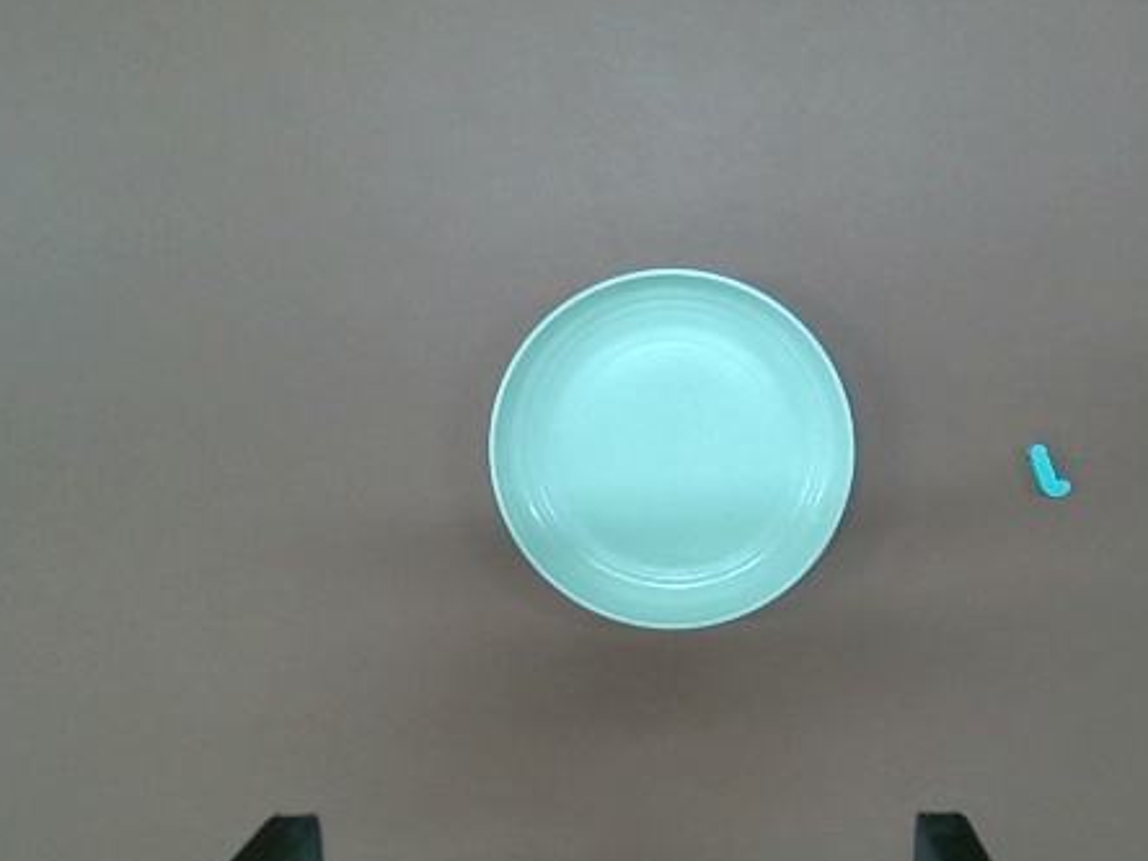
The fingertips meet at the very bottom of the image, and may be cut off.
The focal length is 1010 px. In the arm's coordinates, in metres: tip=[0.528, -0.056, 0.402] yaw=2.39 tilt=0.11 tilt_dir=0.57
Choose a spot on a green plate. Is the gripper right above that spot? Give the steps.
Green plate: pixel (673, 433)
Going straight down, the gripper lands at: (686, 426)
Offset right in the picture ≈ -0.007 m
Offset up in the picture ≈ -0.004 m
Picture right, in the arm's axes = (cos(yaw), sin(yaw)) = (cos(2.39), sin(2.39)) = (-0.731, 0.683)
Picture up, in the arm's axes = (-sin(yaw), cos(yaw)) = (-0.683, -0.731)
Move = offset right * picture right + offset up * picture up = -0.007 * (-0.731, 0.683) + (-0.004) * (-0.683, -0.731) = (0.008, -0.002) m
Target = tip + move = (0.528, -0.056) + (0.008, -0.002) = (0.536, -0.058) m
Length of the move = sqrt(0.008^2 + (-0.002)^2) = 0.008 m
Lined up (within 0.02 m)? 0.008 < 0.02, so yes
